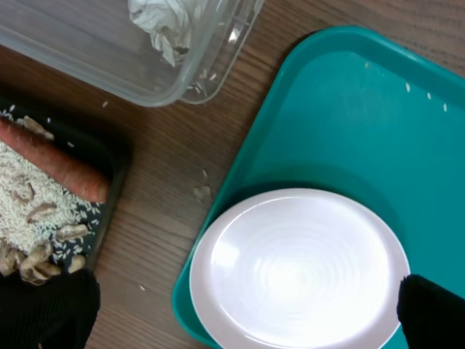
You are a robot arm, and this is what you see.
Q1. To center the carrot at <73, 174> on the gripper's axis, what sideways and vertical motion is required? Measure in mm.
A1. Aligning the claw with the carrot at <73, 174> in the end effector's frame takes 142 mm to the left and 37 mm down.

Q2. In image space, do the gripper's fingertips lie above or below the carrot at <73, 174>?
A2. In the photo, the gripper's fingertips are below the carrot at <73, 174>.

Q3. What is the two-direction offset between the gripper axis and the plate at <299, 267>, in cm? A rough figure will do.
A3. The in-plane displacement from the gripper axis to the plate at <299, 267> amounts to 5 cm to the right and 13 cm down.

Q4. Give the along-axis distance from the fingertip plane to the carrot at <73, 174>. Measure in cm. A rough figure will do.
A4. 15 cm forward.

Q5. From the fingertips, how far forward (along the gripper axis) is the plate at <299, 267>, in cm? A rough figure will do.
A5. Roughly 15 cm ahead of the tips.

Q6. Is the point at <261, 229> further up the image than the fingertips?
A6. Yes.

